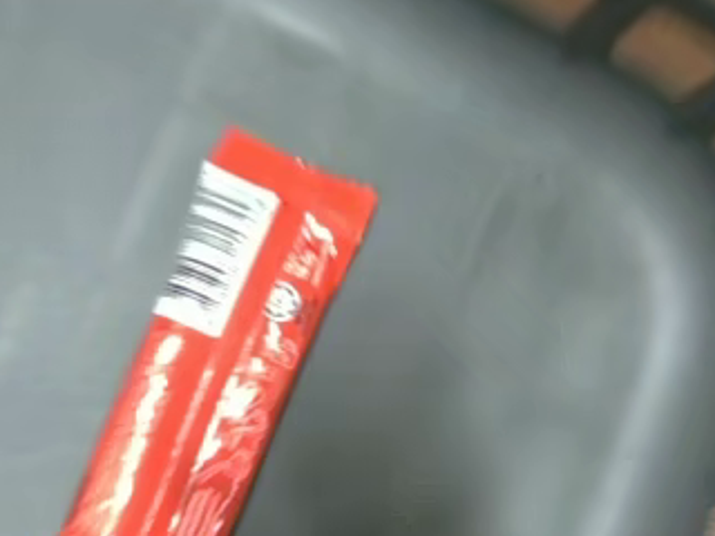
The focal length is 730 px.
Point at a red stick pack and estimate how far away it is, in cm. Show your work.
Position in the image: (278, 219)
Endpoints: (100, 447), (243, 509)
Apparent size = √((243 - 100)² + (509 - 447)²) = 156 px
Physical size ≈ 3.3 cm
Distance = focal length · physical size / apparent size = 730 · 3.3 / 156 = 15.4 cm
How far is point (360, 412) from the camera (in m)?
0.160
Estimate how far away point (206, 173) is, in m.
0.156
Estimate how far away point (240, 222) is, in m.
0.156
